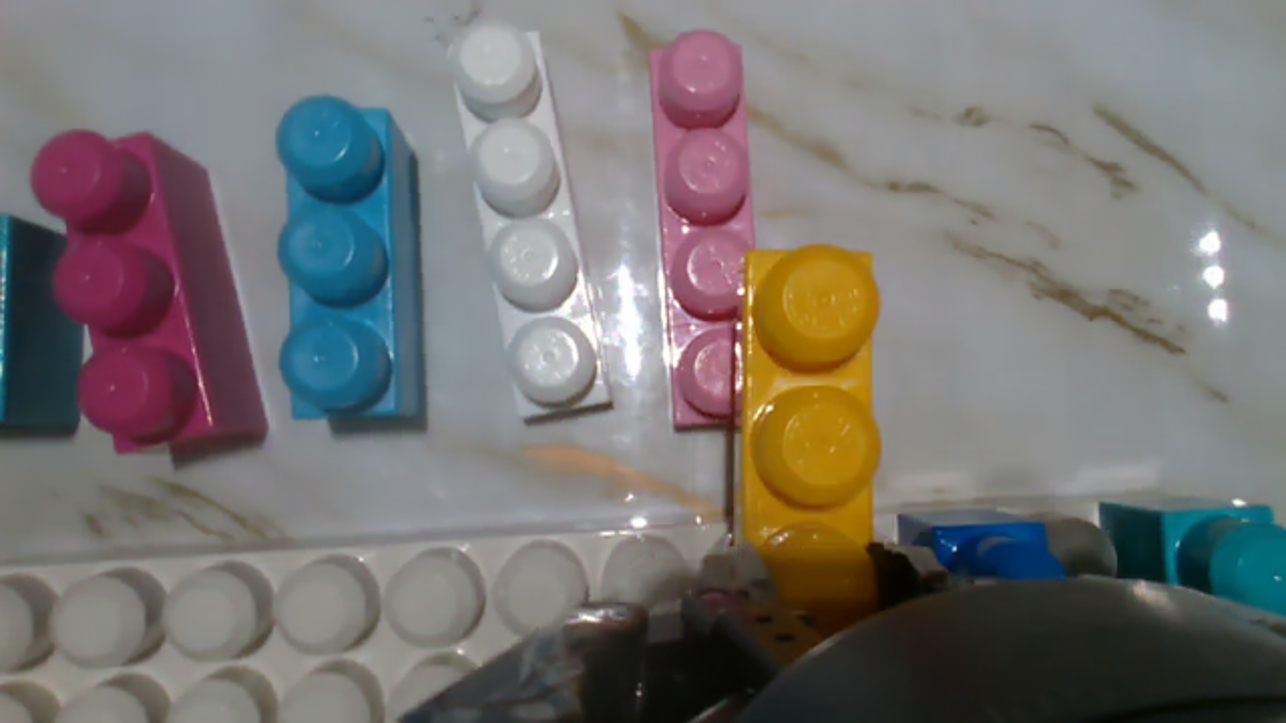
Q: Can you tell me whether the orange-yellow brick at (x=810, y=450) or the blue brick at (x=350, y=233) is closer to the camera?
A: The orange-yellow brick
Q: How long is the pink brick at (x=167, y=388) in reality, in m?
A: 0.092 m
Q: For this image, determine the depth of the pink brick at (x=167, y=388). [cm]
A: 25.8 cm
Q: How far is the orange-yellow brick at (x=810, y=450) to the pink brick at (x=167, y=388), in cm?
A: 18.3 cm
